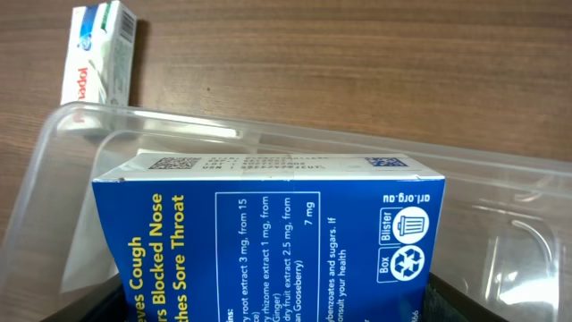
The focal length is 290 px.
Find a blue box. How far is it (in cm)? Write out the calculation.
Pixel: (256, 237)
Edges: (105, 237), (434, 238)
Size in pixels = √((434 − 105)² + (238 − 237)²) = 329 px
Actual size ≈ 7.4 cm
Depth = focal length × actual size / size in pixels = 290 × 7.4 / 329 = 6.5 cm
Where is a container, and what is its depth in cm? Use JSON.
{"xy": [501, 258], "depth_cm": 18.8}
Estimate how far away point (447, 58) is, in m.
0.222
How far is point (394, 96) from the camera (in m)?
0.223
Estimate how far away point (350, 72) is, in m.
0.234
